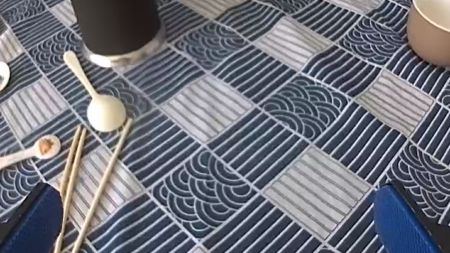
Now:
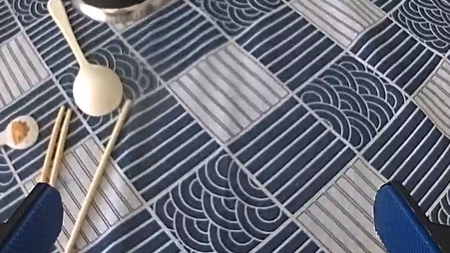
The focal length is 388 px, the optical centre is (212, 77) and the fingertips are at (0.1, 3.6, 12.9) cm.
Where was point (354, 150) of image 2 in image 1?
[307, 141]
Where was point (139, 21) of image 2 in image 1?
[136, 64]
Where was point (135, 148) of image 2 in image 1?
[136, 151]
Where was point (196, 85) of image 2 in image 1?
[181, 105]
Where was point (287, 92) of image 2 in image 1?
[252, 105]
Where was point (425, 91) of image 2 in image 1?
[366, 94]
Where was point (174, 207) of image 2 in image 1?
[168, 190]
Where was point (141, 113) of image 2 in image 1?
[140, 127]
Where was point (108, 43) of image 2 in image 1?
[113, 81]
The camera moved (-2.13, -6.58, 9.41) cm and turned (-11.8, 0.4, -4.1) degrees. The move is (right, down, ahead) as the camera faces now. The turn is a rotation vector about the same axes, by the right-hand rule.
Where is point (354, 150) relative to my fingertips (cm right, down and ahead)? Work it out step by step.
Match in image 1: (307, 141)
Lens distortion: significant, but it mostly cancels in the depth
With the camera's turn undone = (307, 141) rotated by (11.8, -0.4, 4.1) degrees = (301, 67)
Disparity in y = 67 - 150 = -83 px
Pixels from centre = 67 - 77 = -10 px
Depth = (focal length * move down - pixels from centre * move ahead) / disparity = (388 * (-6.58) - (-10) * 9.41) / (-83) = (-2553.04 - (-94.1)) / (-83) = -2458.94 / (-83) = 29.6 cm
Right of the camera: about 11.5 cm
Down from the camera: about 5.9 cm
From the fingertips = (right, down, depth) - fingertips = (11.5, 5.9, 29.6) - (0.1, 3.6, 12.9) = (11.4, 2.3, 16.7) cm
If I closed now, would that point be between the fingertips? no
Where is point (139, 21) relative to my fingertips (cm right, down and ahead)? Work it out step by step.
Match in image 1: (136, 64)
Lens distortion: small
With the camera's turn undone = (136, 64) rotated by (11.8, -0.4, 4.1) degrees = (135, -23)
Disparity in y = -23 - 21 = -44 px
Pixels from centre = -23 - 77 = -100 px
Depth = (focal length * move down - pixels from centre * move ahead) / disparity = (388 * (-6.58) - (-100) * 9.41) / (-44) = (-2553.04 - (-941)) / (-44) = -1612.04 / (-44) = 36.6 cm
Right of the camera: about -7.0 cm
Down from the camera: about -5.5 cm
From the fingertips = (right, down, depth) - fingertips = (-7.0, -5.5, 36.6) - (0.1, 3.6, 12.9) = (-7.1, -9.1, 23.7) cm
If I closed now, would that point be between the fingertips? no
